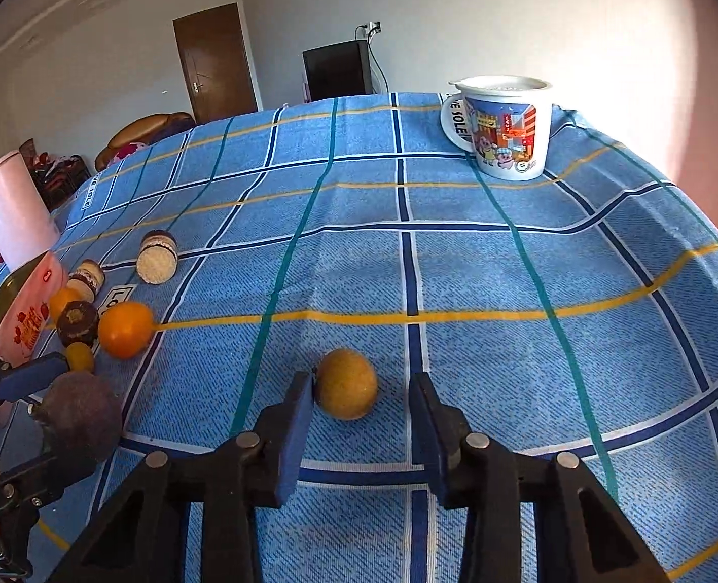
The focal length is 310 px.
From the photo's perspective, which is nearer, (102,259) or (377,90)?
(102,259)

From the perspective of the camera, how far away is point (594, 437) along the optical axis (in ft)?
0.304

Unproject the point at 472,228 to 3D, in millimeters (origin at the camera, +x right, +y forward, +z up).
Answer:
(80, 206, 45)

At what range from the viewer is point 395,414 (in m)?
0.121

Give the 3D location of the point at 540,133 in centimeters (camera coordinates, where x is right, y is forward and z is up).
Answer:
(16.7, 22.5, 14.7)

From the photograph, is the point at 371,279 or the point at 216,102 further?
the point at 216,102

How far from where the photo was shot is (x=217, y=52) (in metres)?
2.917

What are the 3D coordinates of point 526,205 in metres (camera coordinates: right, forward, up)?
(0.140, 0.228, 0.073)

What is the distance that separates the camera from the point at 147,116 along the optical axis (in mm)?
2856

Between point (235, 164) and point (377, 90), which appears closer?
point (235, 164)

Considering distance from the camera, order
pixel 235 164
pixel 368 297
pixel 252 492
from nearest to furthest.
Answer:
pixel 252 492 < pixel 368 297 < pixel 235 164

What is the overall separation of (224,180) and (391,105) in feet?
0.743

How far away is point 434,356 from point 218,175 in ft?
1.135

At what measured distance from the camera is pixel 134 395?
134 millimetres

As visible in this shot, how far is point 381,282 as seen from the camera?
173 millimetres

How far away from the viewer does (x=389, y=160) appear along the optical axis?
1.032ft

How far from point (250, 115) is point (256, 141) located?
0.193 feet

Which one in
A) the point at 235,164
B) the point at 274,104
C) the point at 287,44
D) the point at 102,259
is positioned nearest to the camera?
the point at 102,259

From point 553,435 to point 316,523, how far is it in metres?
0.099

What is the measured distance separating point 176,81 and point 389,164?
14.280ft

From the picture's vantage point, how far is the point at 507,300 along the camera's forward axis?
157 mm

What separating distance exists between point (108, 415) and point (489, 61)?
4.344ft

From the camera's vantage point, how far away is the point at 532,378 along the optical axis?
12.2 cm
